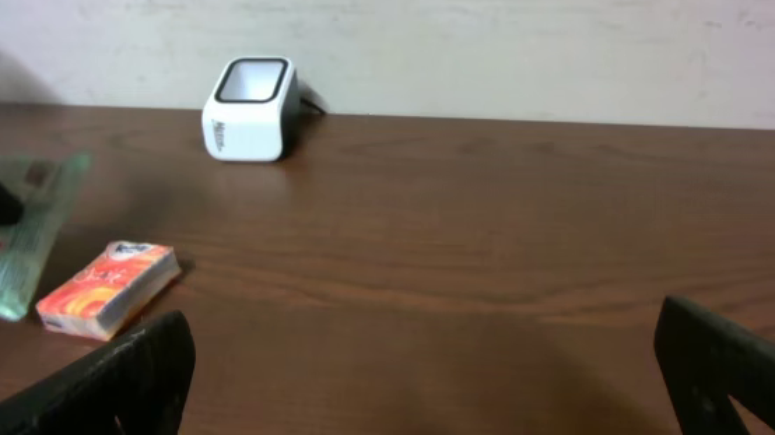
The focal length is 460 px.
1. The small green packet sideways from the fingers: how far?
Best guess: 28.0 cm to the left.
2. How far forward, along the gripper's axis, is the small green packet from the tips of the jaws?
Still 18.9 cm.
